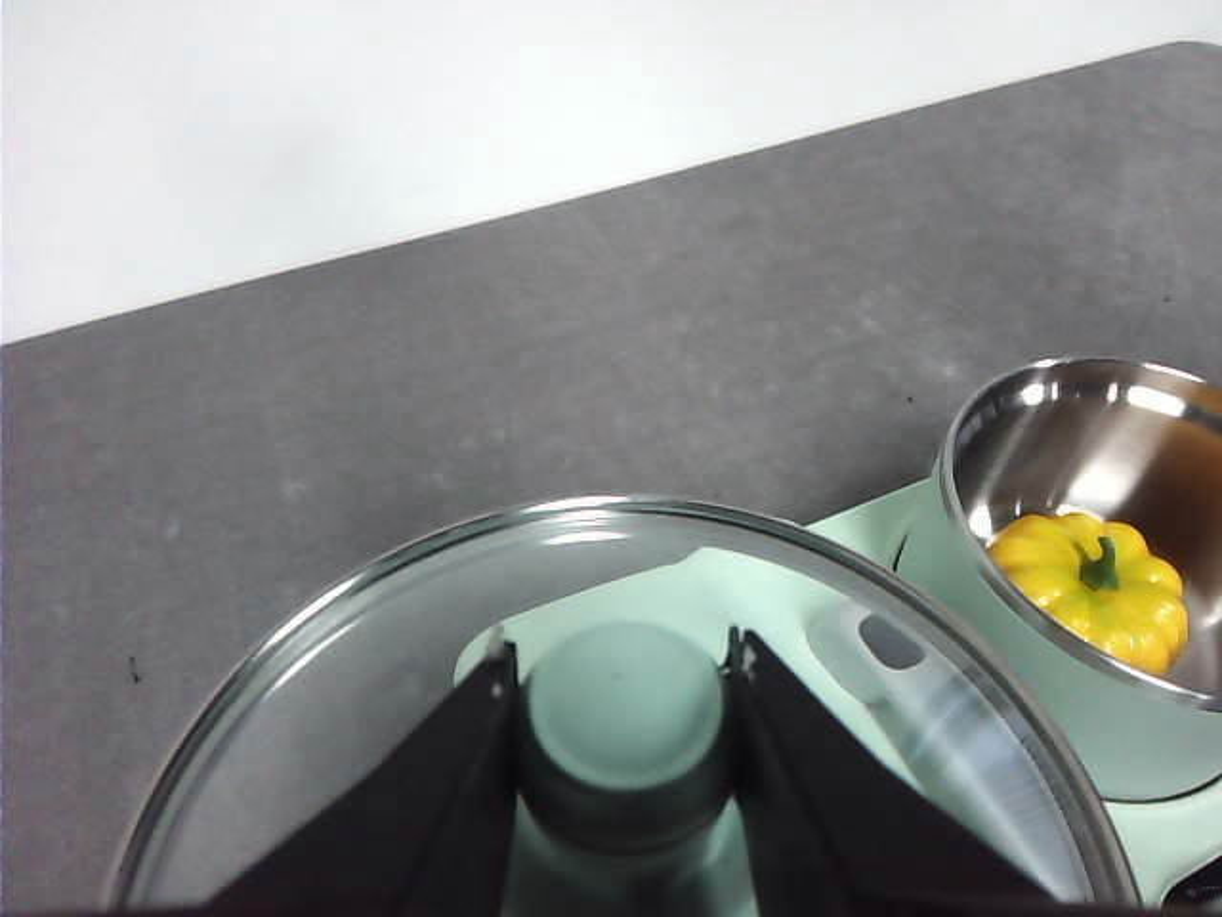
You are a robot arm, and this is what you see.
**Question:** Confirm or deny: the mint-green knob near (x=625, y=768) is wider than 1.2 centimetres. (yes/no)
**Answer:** Yes

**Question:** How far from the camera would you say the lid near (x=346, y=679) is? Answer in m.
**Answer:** Roughly 0.168 metres

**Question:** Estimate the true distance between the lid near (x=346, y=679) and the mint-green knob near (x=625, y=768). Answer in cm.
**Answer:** Roughly 8.3 centimetres

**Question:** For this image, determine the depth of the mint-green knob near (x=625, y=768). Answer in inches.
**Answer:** Roughly 4.1 inches

